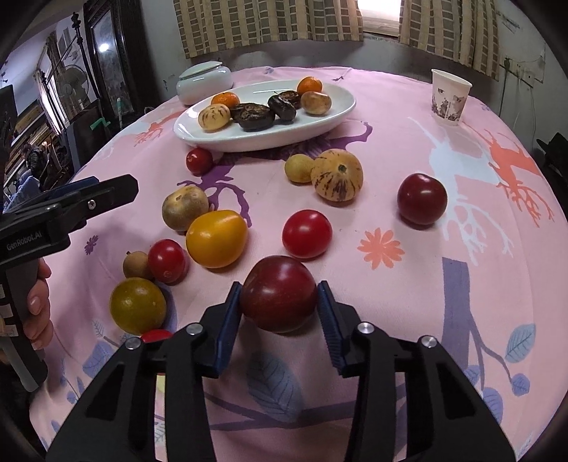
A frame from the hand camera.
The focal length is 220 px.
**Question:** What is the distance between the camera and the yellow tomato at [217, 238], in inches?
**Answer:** Roughly 5 inches.

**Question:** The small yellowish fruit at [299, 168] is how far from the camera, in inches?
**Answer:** 7 inches from the camera.

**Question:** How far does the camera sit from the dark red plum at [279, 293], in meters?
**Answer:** 0.10 meters from the camera.

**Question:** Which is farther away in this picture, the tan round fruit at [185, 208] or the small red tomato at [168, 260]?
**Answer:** I'd go with the tan round fruit.

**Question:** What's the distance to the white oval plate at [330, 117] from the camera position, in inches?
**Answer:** Its depth is about 8 inches.

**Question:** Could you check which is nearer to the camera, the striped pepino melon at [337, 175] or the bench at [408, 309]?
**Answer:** The bench is nearer.

